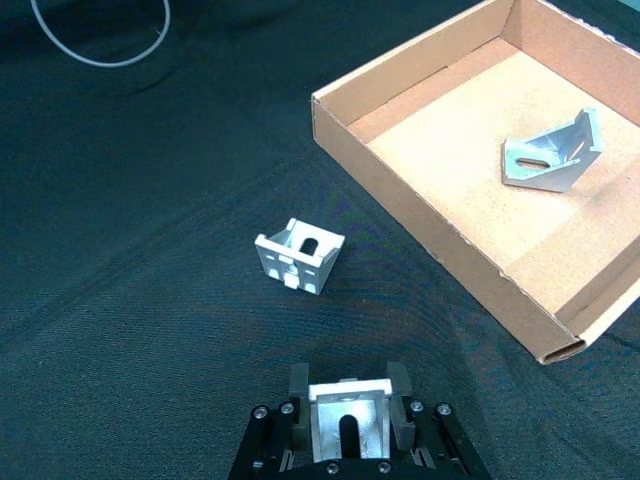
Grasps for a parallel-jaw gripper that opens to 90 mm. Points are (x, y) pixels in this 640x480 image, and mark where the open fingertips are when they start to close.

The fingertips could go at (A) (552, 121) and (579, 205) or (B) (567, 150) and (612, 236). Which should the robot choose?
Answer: A

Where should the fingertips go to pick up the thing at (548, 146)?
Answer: [[532, 123], [570, 202]]

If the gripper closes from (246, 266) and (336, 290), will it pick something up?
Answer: Yes

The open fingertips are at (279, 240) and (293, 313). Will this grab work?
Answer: No

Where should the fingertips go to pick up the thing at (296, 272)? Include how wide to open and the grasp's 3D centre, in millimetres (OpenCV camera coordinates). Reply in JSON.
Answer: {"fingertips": [[228, 253], [359, 299]], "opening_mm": 79, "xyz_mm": [-15, 19, 218]}

